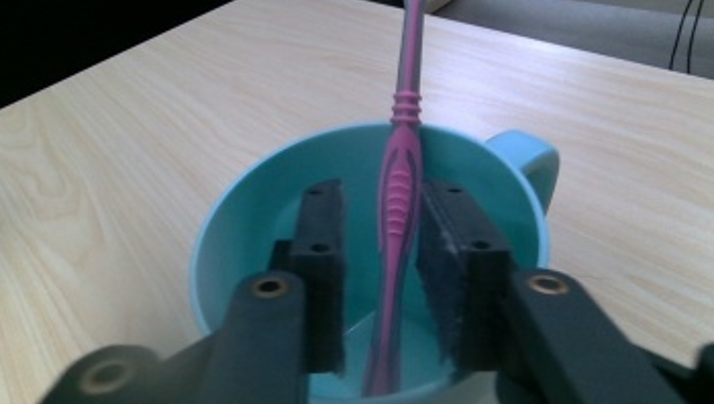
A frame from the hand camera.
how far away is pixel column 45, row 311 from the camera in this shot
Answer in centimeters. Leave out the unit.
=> 23.6
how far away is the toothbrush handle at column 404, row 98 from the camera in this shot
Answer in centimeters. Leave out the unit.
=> 10.5
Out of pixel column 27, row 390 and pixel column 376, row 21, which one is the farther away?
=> pixel column 376, row 21
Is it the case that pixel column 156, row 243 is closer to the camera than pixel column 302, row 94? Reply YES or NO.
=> YES
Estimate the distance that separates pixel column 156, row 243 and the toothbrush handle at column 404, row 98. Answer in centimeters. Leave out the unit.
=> 20.8
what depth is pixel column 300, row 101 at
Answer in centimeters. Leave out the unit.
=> 34.8
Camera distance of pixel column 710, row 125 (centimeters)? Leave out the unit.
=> 25.8
